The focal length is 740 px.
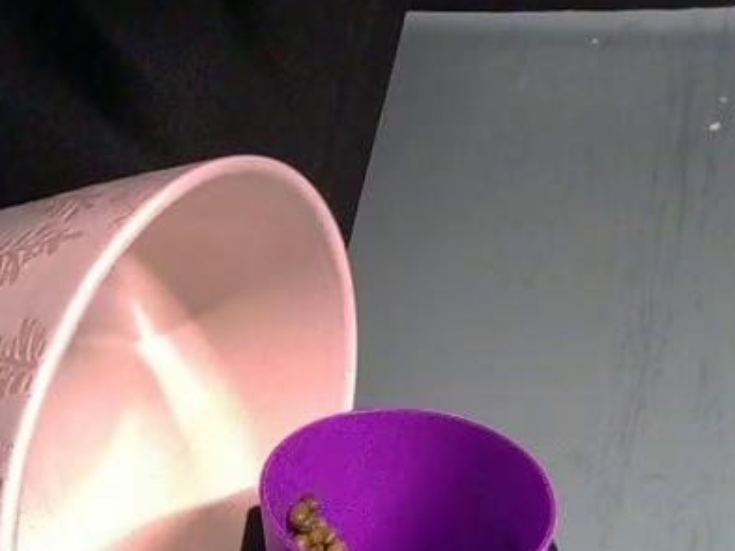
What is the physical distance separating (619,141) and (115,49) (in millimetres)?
555

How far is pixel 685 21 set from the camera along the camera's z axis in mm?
693

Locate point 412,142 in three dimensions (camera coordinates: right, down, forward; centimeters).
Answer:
(4.5, -13.6, 75.6)

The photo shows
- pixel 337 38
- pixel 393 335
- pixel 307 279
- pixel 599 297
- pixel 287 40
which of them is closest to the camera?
pixel 307 279

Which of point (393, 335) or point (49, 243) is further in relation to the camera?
point (393, 335)

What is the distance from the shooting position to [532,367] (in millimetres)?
649

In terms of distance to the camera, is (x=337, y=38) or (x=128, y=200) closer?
(x=128, y=200)

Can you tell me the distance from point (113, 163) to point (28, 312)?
0.387 feet

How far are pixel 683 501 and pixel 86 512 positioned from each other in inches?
19.78

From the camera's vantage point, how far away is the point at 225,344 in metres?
0.234

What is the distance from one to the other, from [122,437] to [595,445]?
1.561 ft

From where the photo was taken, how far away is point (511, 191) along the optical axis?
70.3 centimetres

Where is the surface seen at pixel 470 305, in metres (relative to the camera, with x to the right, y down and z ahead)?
(0.094, 0.027, 0.685)

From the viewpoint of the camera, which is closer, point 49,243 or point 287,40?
point 49,243

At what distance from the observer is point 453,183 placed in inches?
28.59

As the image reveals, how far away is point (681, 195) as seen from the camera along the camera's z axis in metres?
0.649

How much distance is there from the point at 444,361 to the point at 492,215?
14.6 cm

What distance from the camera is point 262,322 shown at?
229mm

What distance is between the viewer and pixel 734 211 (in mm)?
630

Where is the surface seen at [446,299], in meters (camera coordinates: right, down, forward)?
(0.073, 0.022, 0.695)

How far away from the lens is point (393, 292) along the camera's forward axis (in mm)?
716

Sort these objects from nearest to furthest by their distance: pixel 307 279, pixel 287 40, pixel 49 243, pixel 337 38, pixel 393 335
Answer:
pixel 49 243, pixel 307 279, pixel 287 40, pixel 337 38, pixel 393 335
